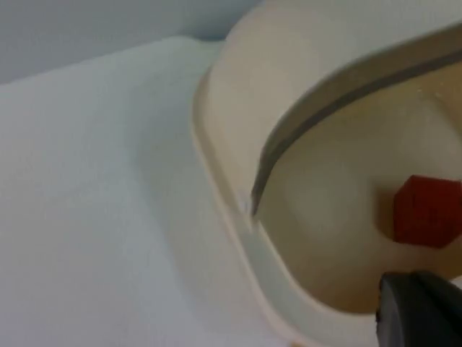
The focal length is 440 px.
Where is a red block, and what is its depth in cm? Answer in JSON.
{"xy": [426, 211], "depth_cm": 40.8}
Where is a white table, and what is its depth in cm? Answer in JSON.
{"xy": [94, 203], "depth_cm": 46.7}
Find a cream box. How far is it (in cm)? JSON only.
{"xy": [238, 217], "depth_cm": 31.3}
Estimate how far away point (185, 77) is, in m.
0.55
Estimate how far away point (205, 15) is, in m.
0.57
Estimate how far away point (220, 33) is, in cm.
60.5
